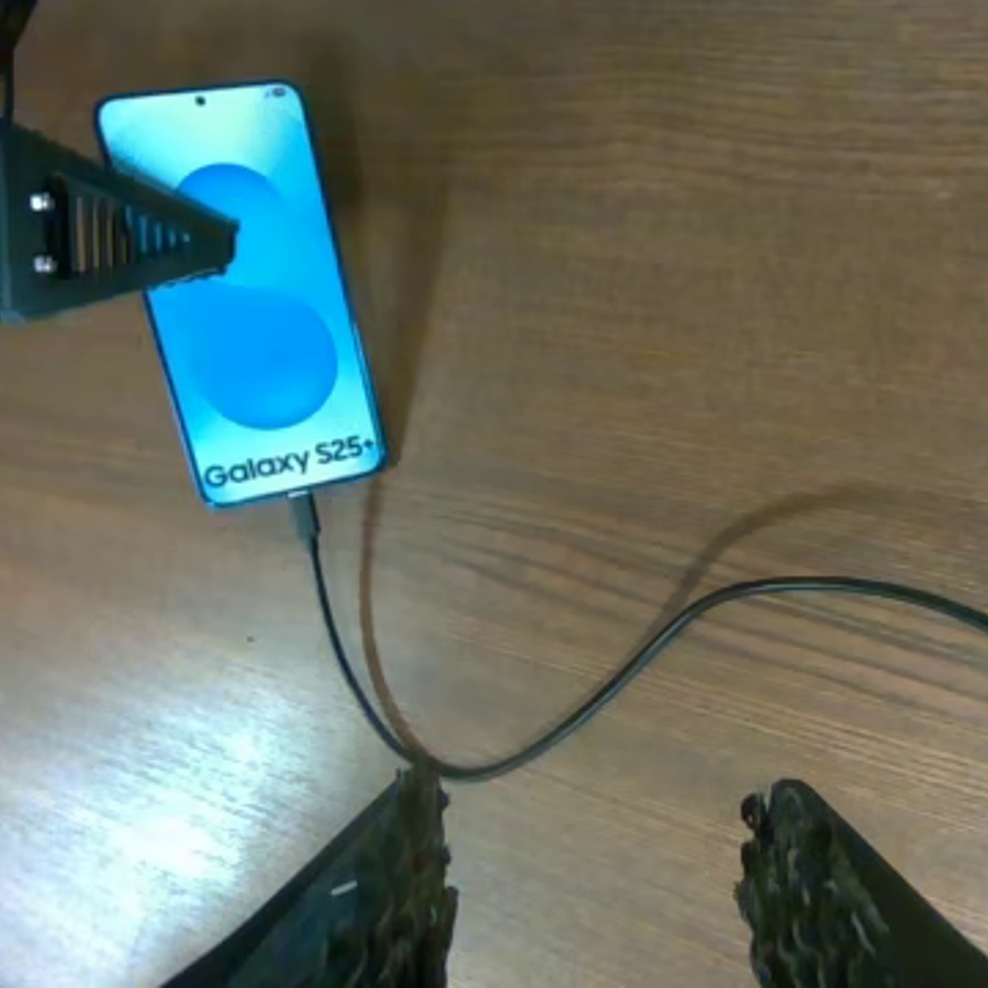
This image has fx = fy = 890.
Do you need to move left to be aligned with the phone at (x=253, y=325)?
yes
